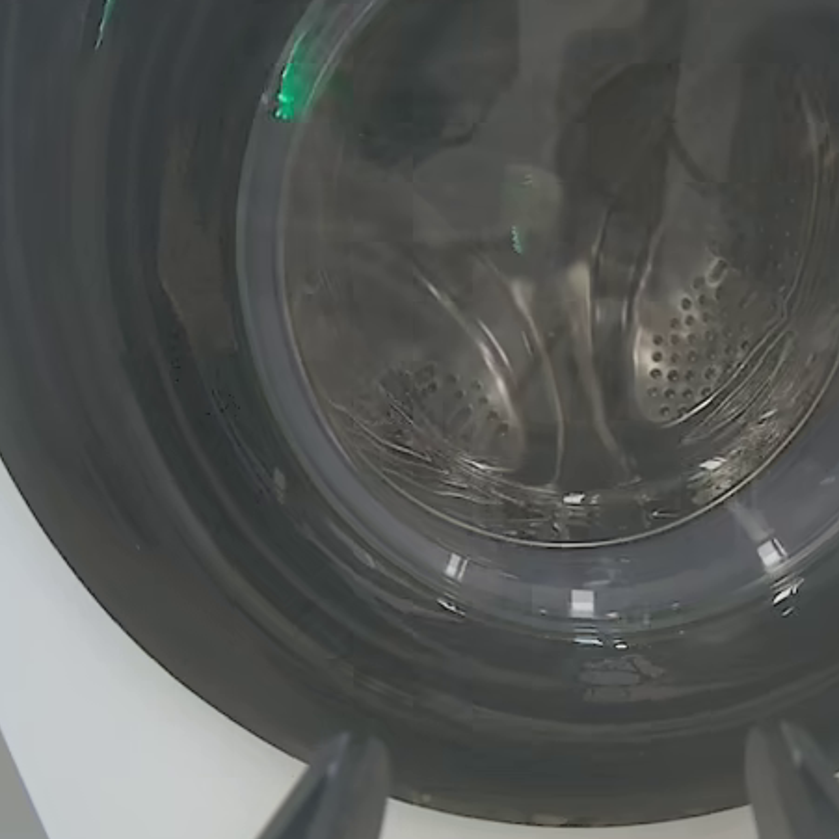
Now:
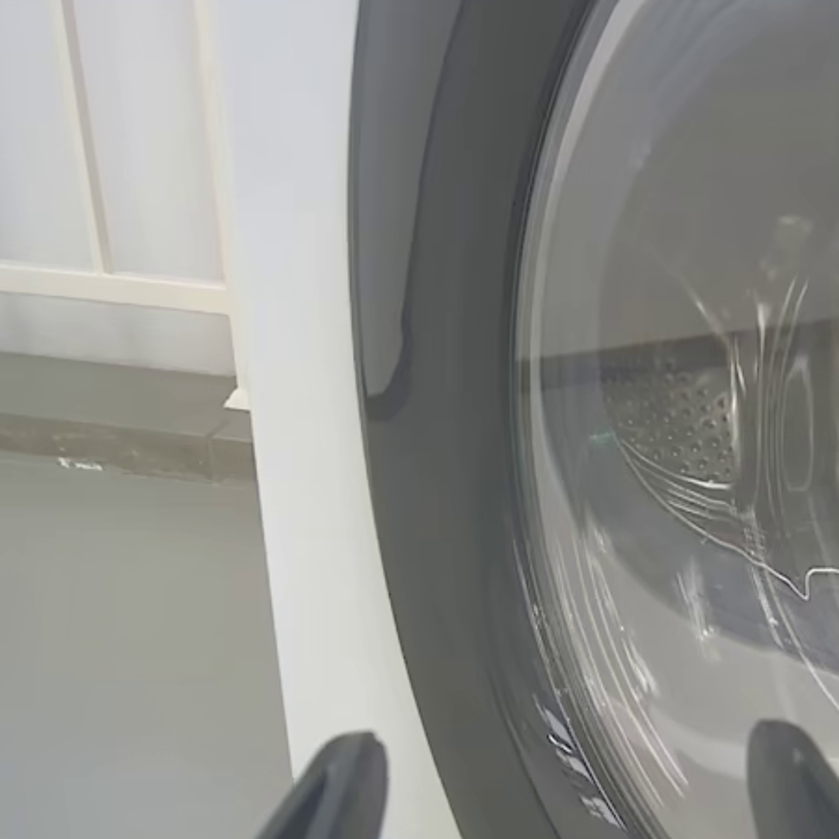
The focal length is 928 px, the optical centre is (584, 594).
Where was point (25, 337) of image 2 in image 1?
out of view
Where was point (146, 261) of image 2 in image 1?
out of view
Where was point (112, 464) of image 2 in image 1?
out of view
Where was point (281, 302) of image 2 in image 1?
out of view
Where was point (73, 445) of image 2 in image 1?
out of view
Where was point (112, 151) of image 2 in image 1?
out of view
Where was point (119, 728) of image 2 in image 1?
out of view
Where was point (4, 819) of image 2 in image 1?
out of view
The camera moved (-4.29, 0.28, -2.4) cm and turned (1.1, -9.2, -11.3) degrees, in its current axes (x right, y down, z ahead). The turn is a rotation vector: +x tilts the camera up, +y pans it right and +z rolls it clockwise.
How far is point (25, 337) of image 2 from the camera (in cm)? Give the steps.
Match in image 1: out of view, so can't triangulate
Depth ~ 121.8 cm
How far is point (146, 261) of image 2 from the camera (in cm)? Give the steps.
Match in image 1: out of view, so can't triangulate
Depth ~ 110.2 cm
